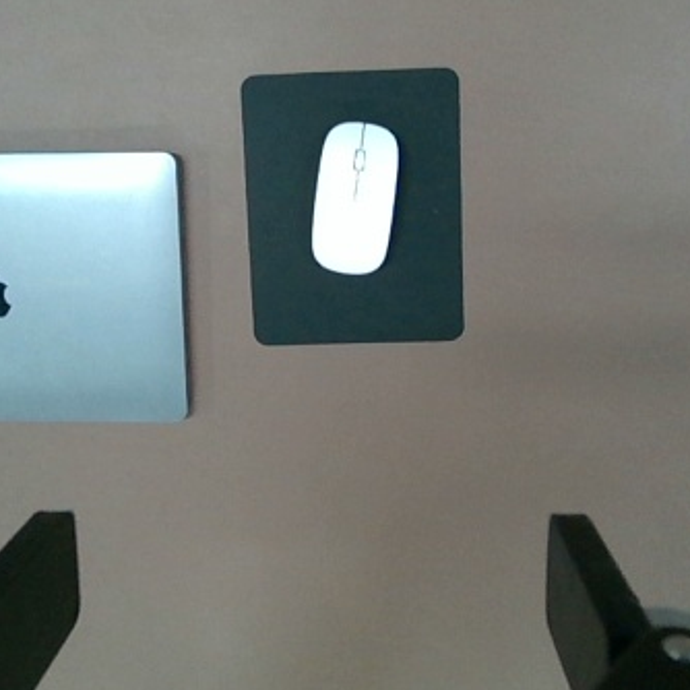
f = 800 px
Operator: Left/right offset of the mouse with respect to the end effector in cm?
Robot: right 1.0 cm
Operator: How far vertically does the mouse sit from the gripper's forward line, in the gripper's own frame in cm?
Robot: up 9.6 cm
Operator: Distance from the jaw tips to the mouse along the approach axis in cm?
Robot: 43.6 cm
